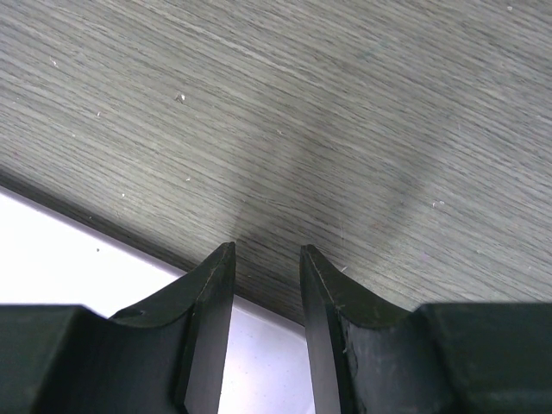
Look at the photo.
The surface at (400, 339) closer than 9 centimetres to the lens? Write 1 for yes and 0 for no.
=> 1
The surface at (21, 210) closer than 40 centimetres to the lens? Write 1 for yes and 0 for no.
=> 1
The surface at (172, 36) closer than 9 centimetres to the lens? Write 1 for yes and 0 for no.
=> 0
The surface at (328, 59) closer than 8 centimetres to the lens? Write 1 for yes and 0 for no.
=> 0
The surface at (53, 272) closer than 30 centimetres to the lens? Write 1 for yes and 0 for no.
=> 1
